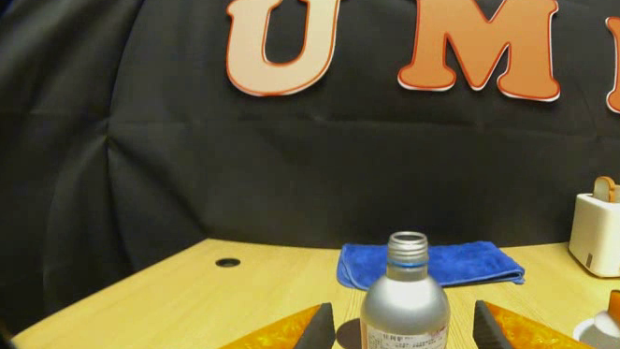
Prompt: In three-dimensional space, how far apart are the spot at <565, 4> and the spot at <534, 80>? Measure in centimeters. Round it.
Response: Just about 28 cm.

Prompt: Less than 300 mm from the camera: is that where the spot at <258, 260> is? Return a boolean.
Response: False

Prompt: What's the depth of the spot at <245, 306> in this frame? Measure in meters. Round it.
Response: Roughly 0.42 m from the viewpoint.

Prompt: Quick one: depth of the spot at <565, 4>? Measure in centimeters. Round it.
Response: It's 41 cm away.

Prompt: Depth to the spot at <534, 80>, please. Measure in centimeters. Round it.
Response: Around 48 cm.

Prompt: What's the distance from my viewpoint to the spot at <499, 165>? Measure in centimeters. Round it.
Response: Depth: 55 cm.

